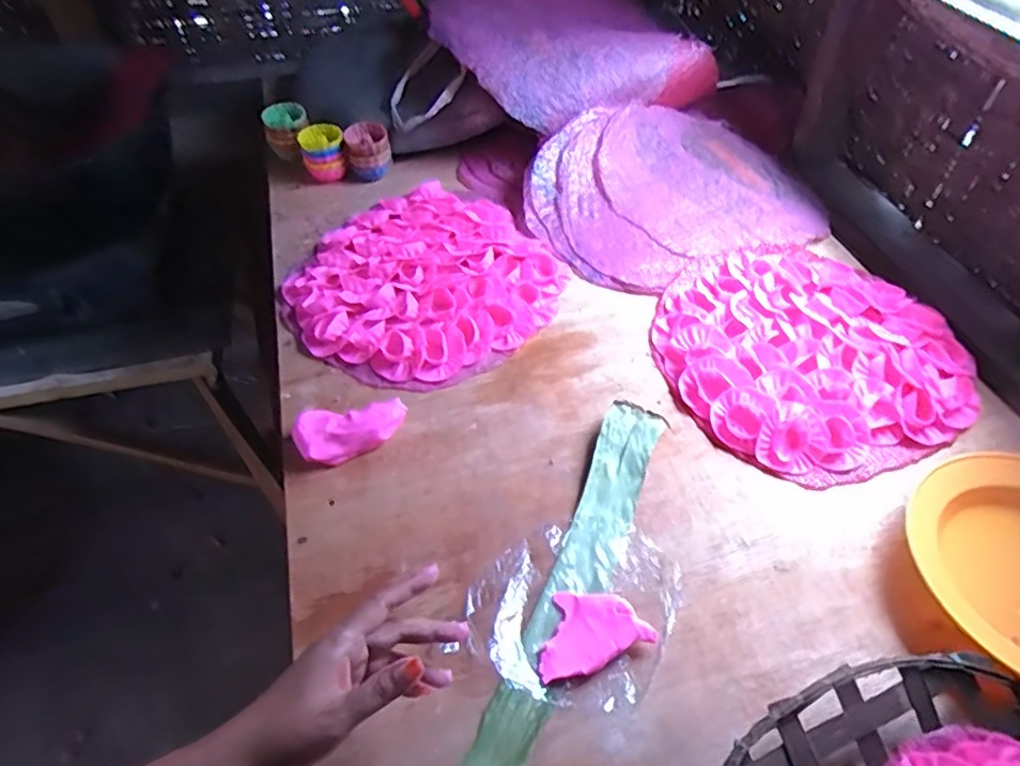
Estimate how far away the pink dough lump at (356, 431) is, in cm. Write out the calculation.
Endpoints: (291, 434), (405, 418)
Actual span: about 11.5 cm
Span in the image = sqrt((405 - 291)^2 + (434 - 418)^2) = 115 px
Focal length: about 620 px
Distance = focal length * actual span / span in the image = 620 * 11.5 / 115 = 62.0 cm
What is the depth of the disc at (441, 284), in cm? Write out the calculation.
Endpoints: (309, 354), (519, 231)
Actual span: about 30.0 cm
Span in the image = sqrt((519 - 309)^2 + (354 - 231)^2) = 243 px
Distance = focal length * actual span / span in the image = 620 * 30.0 / 243 = 76.5 cm
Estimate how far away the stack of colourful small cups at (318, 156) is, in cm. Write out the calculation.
Endpoints: (321, 123), (321, 183)
Actual span: about 8.9 cm
Span in the image = 183 - 123 = 60 px
Distance = focal length * actual span / span in the image = 620 * 8.9 / 60 = 92.0 cm
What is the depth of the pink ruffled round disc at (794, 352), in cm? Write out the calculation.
Endpoints: (659, 298), (965, 431)
Actual span: about 37.5 cm
Span in the image = sqrt((965 - 659)^2 + (431 - 298)^2) = 334 px
Distance = focal length * actual span / span in the image = 620 * 37.5 / 334 = 69.6 cm
